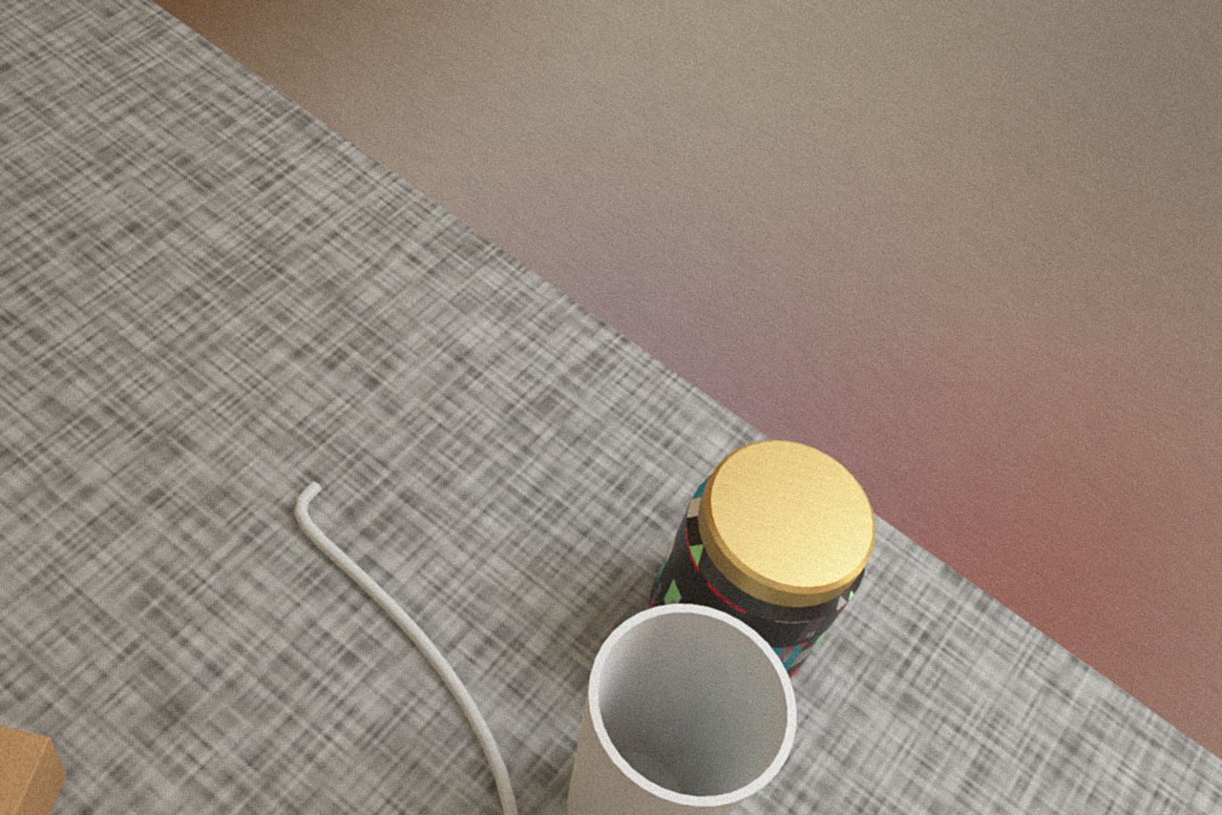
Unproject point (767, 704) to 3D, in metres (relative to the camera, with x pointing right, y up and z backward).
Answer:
(0.054, -0.103, -0.466)

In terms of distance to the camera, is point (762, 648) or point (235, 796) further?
point (235, 796)

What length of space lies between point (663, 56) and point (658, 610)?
179.0cm

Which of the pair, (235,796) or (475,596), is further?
(475,596)

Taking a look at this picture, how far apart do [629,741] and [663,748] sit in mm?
14

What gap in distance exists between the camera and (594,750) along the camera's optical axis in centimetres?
44.4

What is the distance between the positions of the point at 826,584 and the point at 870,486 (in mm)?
1262

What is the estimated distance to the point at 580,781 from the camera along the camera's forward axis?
481mm

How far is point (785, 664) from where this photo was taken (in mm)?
546

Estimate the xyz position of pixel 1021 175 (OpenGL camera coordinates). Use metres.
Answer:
(0.655, 0.371, -2.135)

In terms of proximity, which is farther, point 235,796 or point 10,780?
point 235,796

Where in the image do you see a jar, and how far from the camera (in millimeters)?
(772,545), 502 millimeters

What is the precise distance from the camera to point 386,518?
1.931ft

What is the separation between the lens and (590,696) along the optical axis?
439 millimetres

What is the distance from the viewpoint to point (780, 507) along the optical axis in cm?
51.3

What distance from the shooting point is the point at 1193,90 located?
2349 millimetres

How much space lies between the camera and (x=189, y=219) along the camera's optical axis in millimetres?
663

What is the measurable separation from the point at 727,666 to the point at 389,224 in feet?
1.042
